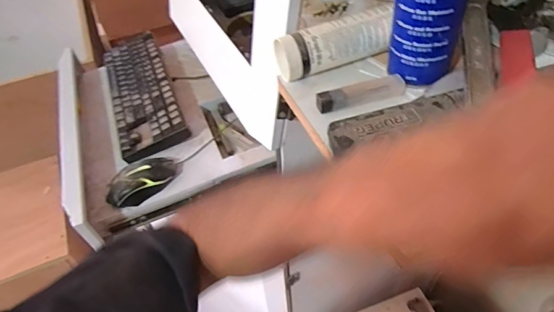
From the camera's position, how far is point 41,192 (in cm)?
115.3

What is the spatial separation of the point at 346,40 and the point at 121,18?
1186 mm

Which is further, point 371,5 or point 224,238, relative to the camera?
point 371,5

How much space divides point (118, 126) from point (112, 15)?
83.5 cm

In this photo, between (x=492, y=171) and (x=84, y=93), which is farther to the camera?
(x=84, y=93)

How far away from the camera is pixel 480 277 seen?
42.23 inches

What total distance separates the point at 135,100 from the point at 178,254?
1.652 feet

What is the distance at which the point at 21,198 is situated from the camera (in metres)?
1.13

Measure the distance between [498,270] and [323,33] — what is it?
0.94m

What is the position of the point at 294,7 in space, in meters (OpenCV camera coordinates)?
(0.019, -0.159, 0.423)

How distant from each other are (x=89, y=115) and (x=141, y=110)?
0.539 ft

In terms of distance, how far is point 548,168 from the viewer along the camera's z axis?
0.13 metres

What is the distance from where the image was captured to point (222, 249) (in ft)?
0.87

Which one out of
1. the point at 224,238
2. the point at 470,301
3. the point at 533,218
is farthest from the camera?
the point at 470,301

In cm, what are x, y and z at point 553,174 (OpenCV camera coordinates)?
(8.9, 0.6, 12.6)

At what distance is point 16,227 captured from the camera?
108.9 centimetres

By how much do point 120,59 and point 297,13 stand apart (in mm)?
535

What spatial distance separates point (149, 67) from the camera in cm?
76.4

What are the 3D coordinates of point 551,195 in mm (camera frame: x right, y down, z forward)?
(88, 13, 125)

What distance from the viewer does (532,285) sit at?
0.96 meters

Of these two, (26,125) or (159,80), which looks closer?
(159,80)

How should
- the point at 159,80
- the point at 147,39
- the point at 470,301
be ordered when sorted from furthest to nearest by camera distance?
the point at 470,301
the point at 147,39
the point at 159,80

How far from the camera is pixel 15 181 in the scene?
3.803 feet
